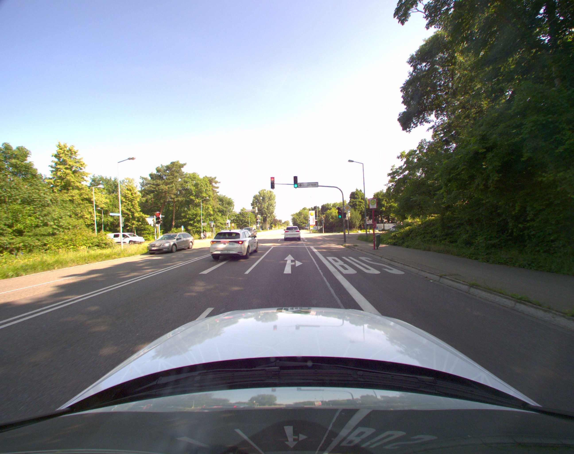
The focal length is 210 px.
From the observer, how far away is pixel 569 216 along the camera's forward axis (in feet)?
20.7

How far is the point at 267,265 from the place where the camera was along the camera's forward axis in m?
8.43

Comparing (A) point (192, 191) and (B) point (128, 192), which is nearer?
(B) point (128, 192)

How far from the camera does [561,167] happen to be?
600cm

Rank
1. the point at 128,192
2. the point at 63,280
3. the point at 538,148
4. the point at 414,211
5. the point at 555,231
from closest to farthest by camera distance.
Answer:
the point at 538,148, the point at 555,231, the point at 63,280, the point at 414,211, the point at 128,192

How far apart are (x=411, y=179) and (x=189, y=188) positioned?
41654 mm

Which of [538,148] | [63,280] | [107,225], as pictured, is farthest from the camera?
[107,225]

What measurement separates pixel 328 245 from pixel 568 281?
42.9 feet

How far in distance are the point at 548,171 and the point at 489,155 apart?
1.50 m

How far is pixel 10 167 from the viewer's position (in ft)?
72.6

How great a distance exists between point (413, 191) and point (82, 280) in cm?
2655

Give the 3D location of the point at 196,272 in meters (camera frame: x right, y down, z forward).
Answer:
(-3.25, 1.58, 7.41)

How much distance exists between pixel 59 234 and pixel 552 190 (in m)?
29.6

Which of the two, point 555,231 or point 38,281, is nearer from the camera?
point 555,231

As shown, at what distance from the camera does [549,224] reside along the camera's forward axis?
21.3 ft

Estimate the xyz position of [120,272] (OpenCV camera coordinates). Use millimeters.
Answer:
(-6471, 1755, 8166)

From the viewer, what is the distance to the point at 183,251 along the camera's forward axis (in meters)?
16.2

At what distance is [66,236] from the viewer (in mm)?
15845

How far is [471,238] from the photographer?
9.75 m

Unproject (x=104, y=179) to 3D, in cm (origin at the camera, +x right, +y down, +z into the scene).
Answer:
(-4532, -1113, 5213)

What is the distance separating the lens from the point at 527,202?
723cm

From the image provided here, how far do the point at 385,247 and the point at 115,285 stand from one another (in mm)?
13646

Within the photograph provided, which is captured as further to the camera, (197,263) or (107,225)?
(107,225)
